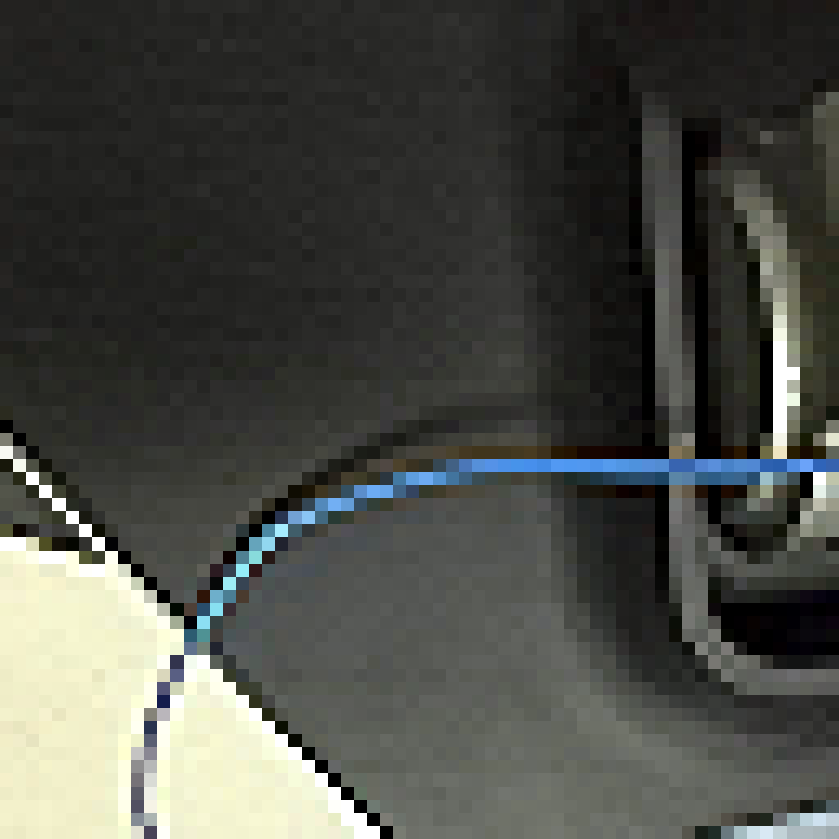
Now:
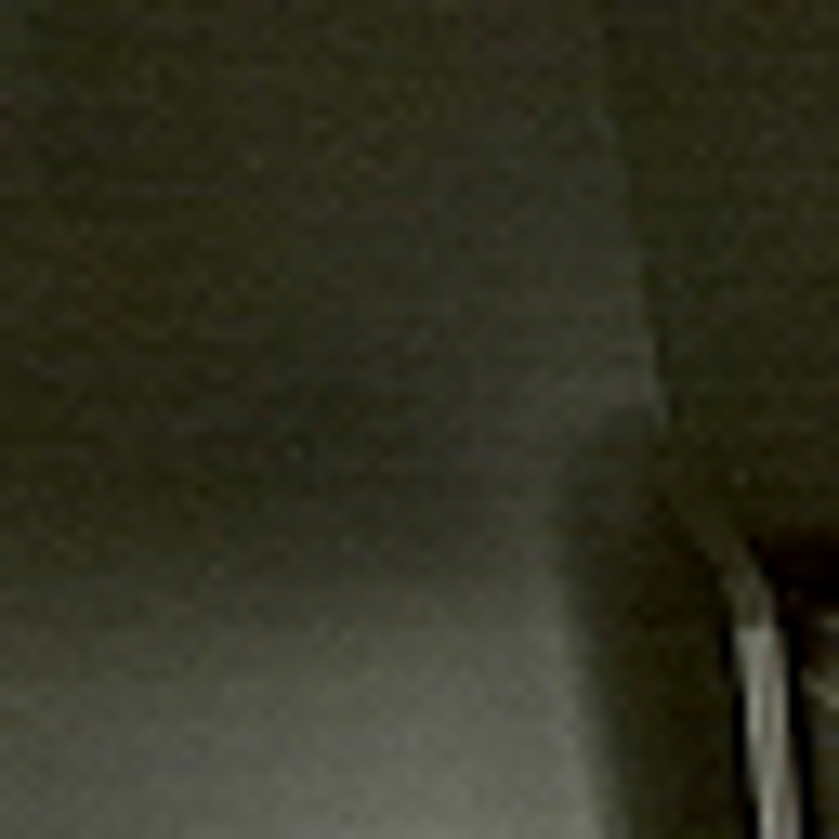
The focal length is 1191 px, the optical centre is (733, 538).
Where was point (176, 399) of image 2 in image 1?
out of view
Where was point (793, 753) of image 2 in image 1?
[683, 229]
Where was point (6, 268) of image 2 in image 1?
out of view
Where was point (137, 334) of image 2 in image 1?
out of view
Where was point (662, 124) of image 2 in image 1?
out of view
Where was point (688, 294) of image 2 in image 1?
out of view
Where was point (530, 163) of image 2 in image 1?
out of view
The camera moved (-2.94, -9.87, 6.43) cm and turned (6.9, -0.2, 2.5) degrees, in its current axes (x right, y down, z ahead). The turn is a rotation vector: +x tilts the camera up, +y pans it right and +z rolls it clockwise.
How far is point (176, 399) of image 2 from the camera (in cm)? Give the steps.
Match in image 1: out of view, so can't triangulate
Estimated depth ≈ 28.4 cm
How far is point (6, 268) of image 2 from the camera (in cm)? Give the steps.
Match in image 1: out of view, so can't triangulate
Estimated depth ≈ 27.6 cm
